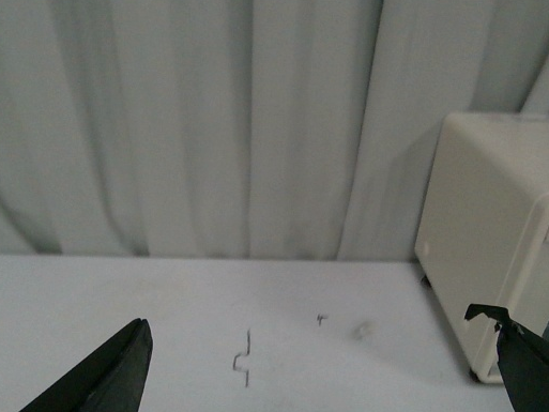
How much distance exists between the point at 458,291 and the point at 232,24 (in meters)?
0.337

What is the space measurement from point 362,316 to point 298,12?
1.043ft

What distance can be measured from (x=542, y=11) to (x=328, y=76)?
21.4 cm

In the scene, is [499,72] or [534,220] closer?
[534,220]

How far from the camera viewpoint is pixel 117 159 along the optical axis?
1.625ft

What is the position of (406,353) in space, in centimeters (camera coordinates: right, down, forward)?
(13.4, 15.0, 42.5)

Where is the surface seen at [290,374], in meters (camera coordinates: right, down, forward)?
(0.015, 0.161, 0.401)

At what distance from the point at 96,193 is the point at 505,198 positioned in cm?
42.1

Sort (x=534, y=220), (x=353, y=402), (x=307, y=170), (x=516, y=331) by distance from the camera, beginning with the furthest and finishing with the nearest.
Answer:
(x=307, y=170) → (x=353, y=402) → (x=534, y=220) → (x=516, y=331)

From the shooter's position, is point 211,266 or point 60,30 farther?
point 211,266

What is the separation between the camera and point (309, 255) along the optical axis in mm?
551

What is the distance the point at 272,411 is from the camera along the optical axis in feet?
1.196

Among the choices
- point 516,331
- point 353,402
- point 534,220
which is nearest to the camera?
point 516,331

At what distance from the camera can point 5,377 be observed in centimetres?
39.3

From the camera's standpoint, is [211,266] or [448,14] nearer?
[448,14]

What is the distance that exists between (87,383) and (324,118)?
0.407 meters

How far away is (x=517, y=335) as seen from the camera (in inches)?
3.56

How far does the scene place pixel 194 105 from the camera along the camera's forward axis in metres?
0.448

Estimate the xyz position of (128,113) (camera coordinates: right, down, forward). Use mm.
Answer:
(-151, -95, 449)

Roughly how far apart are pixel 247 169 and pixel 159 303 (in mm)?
183

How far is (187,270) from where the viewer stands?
0.539 metres

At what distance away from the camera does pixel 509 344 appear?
9.2 centimetres

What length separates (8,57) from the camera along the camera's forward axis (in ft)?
1.377
